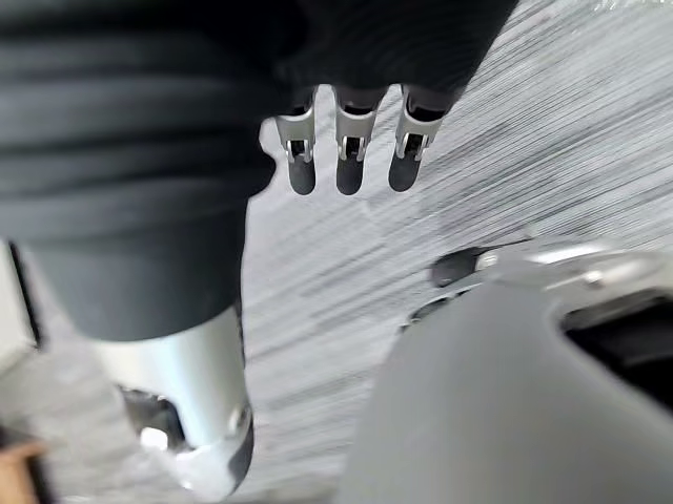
Judging by eye, point <573, 222> is 50 centimetres from the camera.
Judging by eye, point <57, 474> is 100 centimetres from the camera.
Judging by eye, point <648, 104> is 46 centimetres from the camera.
Judging by eye, point <652, 151> is 46 centimetres from the camera.
Judging by eye, point <517, 88> is 53 centimetres from the camera.
Judging by eye, point <433, 277> is 59 centimetres from the camera.
The distance from the camera to point <608, 44> is 48 centimetres.
